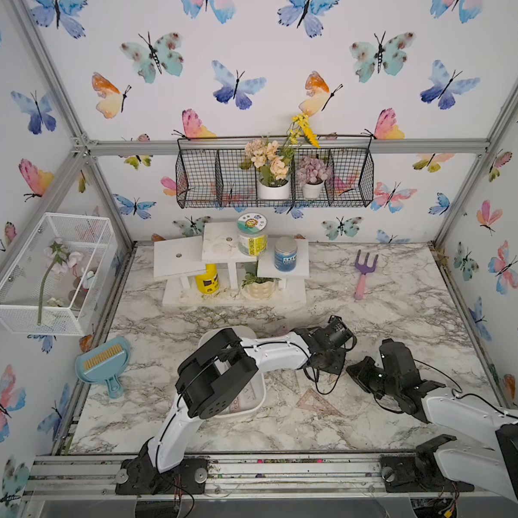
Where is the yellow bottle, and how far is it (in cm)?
(208, 282), 101.6 cm
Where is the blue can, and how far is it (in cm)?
(285, 247), 89.8 cm
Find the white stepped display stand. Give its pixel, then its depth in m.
(208, 267), 0.979 m
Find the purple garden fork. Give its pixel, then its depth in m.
(364, 268), 1.164 m
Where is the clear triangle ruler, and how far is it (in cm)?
(289, 377), 90.8 cm
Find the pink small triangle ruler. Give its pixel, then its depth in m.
(329, 408), 0.856 m
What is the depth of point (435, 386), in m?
0.651
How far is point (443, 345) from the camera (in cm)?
97.5
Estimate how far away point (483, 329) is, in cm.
103.4
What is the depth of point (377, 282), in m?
1.126
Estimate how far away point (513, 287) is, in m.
0.895
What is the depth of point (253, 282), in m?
0.973
